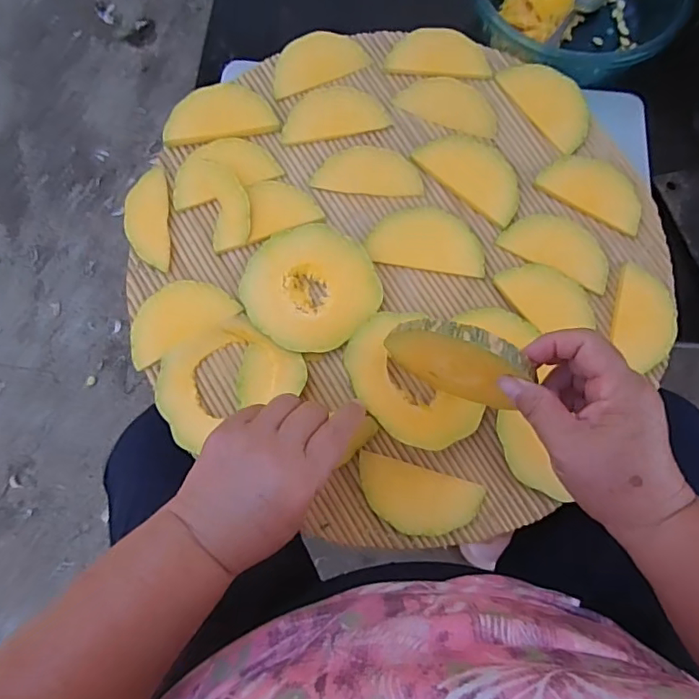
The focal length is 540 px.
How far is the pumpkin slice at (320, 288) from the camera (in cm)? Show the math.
Edge pixels: (238, 288), (383, 288)
Physical size ~ 12.0 cm
Size in pixels = 383 - 238 = 145 px
Distance from the camera = focal length * physical size / size in pixels = 540 * 12.0 / 145 = 44.7 cm
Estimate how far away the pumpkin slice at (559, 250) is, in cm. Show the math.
Edge pixels: (502, 231), (608, 280)
Physical size ~ 10.1 cm
Size in pixels = sqrt((608 - 502)**2 + (280 - 231)**2) = 117 px
Distance from the camera = focal length * physical size / size in pixels = 540 * 10.1 / 117 = 46.6 cm
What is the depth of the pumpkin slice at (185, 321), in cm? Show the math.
Edge pixels: (132, 364), (236, 301)
Physical size ~ 9.8 cm
Size in pixels = sqrt((236 - 132)**2 + (364 - 301)**2) = 122 px
Distance from the camera = focal length * physical size / size in pixels = 540 * 9.8 / 122 = 43.4 cm
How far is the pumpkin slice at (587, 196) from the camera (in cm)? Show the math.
Edge pixels: (540, 171), (640, 222)
Physical size ~ 9.8 cm
Size in pixels = sqrt((640 - 540)**2 + (222 - 171)**2) = 112 px
Distance from the camera = focal length * physical size / size in pixels = 540 * 9.8 / 112 = 47.2 cm
